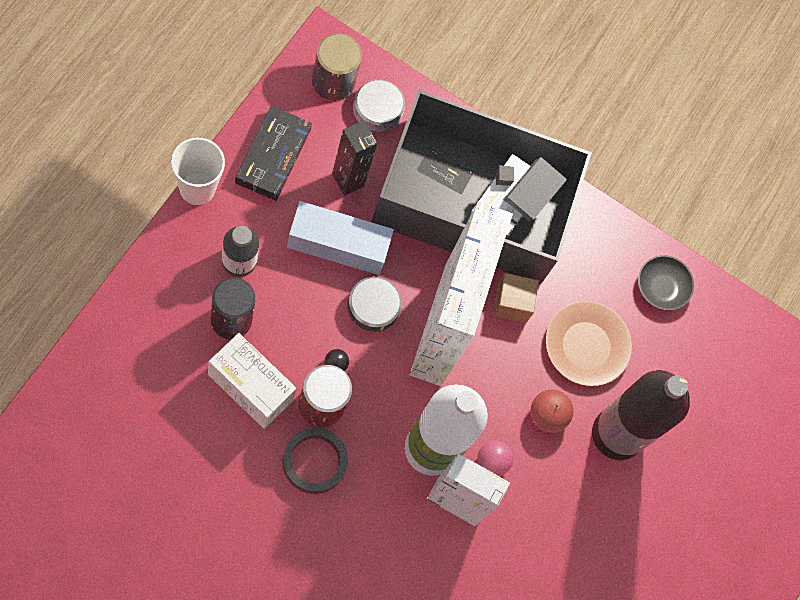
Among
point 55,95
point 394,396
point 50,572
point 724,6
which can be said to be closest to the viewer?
point 50,572

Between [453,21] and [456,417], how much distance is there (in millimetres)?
1572

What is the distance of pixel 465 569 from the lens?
7.759 feet

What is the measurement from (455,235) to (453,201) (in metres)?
0.114

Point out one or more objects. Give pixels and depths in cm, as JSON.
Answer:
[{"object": "box", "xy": [273, 153], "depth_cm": 250.1}, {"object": "bowl", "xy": [666, 282], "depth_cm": 255.5}]

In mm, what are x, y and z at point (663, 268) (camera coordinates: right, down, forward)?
(443, -53, 2559)

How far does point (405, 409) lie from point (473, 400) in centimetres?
32.1

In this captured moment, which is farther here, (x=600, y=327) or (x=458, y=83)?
(x=458, y=83)

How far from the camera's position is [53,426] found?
2.344 m

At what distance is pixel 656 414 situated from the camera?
2217 millimetres

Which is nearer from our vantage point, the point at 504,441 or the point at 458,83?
the point at 504,441

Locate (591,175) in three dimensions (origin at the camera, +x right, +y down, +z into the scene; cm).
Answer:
(43.1, -28.0, 342.6)

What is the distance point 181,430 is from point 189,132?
1117mm

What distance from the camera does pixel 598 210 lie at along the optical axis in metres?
2.582

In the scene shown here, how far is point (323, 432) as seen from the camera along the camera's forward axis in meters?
2.375

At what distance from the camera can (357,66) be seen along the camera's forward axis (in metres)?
2.484

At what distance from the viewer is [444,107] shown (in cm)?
248.8

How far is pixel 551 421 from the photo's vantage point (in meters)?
2.399
